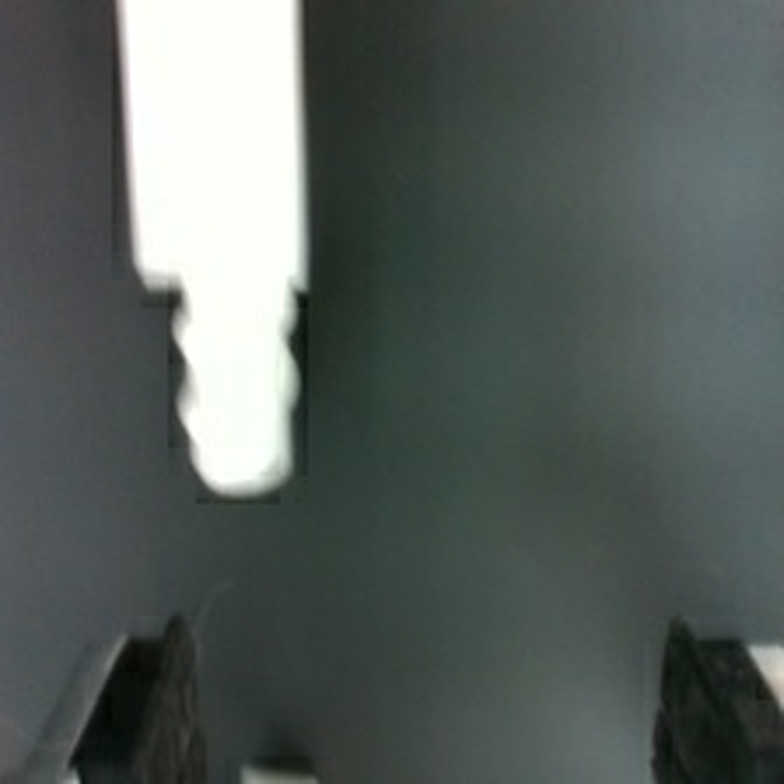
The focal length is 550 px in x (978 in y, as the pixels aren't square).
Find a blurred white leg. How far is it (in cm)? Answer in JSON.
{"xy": [218, 211], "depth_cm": 13.5}
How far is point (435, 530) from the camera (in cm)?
15.6
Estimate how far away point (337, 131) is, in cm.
13.8
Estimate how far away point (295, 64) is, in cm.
13.4
